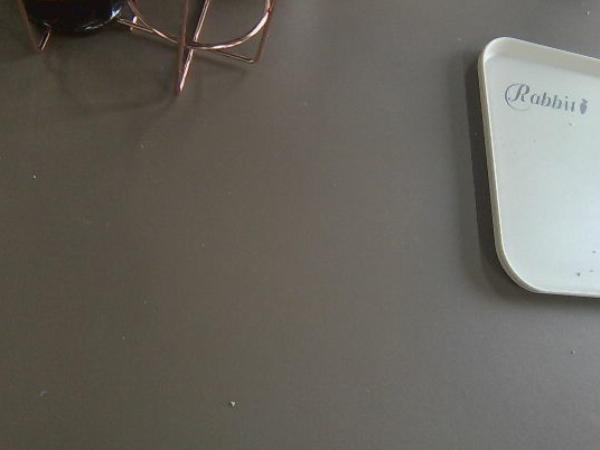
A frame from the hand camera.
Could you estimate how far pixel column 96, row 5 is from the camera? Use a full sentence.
In camera coordinates, pixel column 96, row 5 has a depth of 12.5 inches.
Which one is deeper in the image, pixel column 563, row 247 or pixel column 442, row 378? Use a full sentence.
From the camera's viewpoint, the farther of pixel column 442, row 378 and pixel column 563, row 247 is pixel column 563, row 247.
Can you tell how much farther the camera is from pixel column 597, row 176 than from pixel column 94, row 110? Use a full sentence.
The camera's distance to pixel column 597, row 176 is greater than its distance to pixel column 94, row 110 by 3.7 inches.
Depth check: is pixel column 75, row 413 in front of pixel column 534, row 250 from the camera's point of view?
yes
